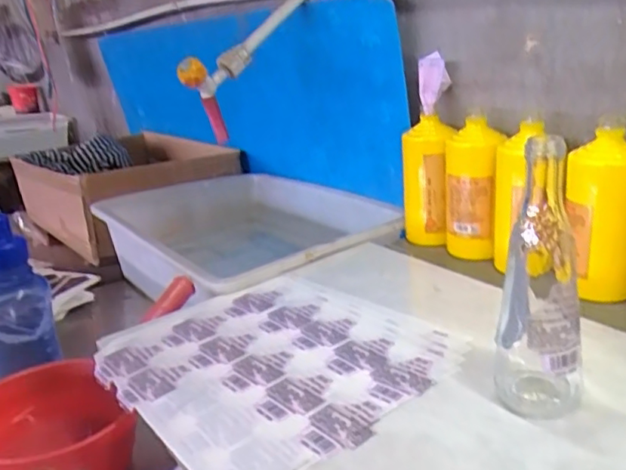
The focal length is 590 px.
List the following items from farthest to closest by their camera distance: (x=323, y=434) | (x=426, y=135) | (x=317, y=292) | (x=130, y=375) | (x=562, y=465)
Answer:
(x=426, y=135)
(x=317, y=292)
(x=130, y=375)
(x=323, y=434)
(x=562, y=465)

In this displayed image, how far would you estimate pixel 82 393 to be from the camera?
2.171 ft

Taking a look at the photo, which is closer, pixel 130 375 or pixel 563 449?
pixel 563 449

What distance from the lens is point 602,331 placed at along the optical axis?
0.57 m

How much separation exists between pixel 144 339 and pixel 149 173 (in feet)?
2.08

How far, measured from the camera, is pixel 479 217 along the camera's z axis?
0.80m

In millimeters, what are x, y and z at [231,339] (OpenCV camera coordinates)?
(-86, 110, 620)

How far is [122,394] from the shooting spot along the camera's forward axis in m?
0.55

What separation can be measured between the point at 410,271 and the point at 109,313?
0.55 m

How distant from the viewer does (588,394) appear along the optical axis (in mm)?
481

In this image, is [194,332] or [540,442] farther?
[194,332]

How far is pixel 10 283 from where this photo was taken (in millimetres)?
648

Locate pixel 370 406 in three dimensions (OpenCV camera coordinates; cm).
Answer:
(4.8, 14.4, 49.3)

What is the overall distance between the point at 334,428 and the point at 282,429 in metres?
0.04

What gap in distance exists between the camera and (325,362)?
1.858 ft

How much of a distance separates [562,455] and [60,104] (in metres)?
2.22

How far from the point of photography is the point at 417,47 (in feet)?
2.98

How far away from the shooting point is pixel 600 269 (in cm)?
65.5

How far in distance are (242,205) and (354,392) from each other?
2.390 feet

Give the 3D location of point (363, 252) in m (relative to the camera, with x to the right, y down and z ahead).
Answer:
(0.073, 0.024, 0.846)

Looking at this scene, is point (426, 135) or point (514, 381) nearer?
point (514, 381)

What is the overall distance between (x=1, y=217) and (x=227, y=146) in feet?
2.38

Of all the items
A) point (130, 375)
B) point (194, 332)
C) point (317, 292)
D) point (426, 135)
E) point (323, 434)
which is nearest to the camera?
point (323, 434)
